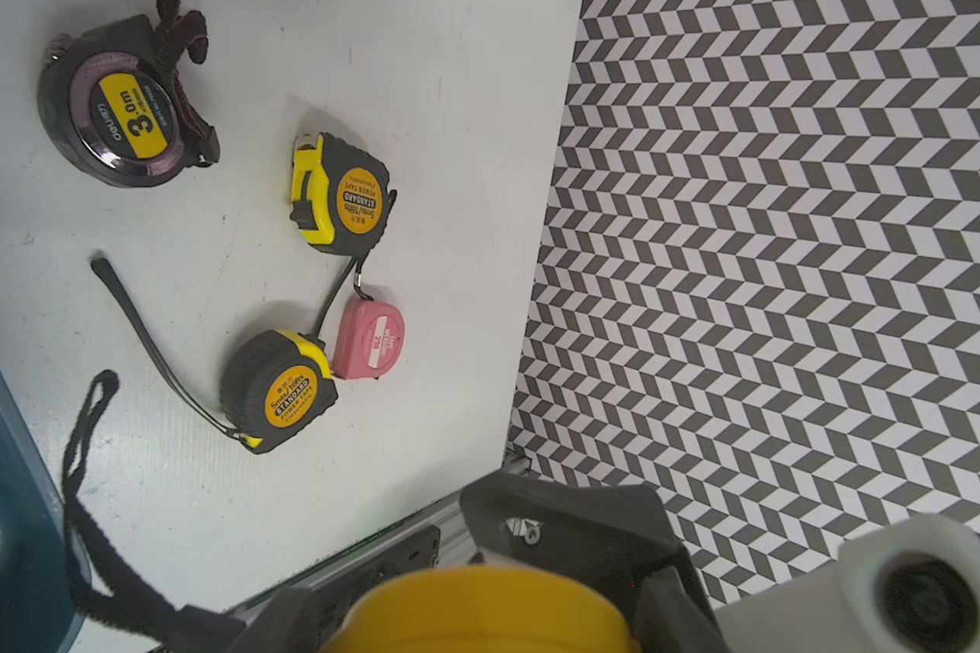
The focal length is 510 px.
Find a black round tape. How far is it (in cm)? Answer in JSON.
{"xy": [125, 114], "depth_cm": 24.2}
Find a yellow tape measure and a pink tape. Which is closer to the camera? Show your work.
Yellow tape measure: at (476, 652), depth ≈ 7.0 cm
Pink tape: at (370, 341), depth ≈ 44.7 cm
Depths: 7.0 < 44.7
Answer: yellow tape measure
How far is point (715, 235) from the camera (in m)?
0.620
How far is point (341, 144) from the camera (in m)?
0.352
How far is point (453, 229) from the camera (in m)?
0.559
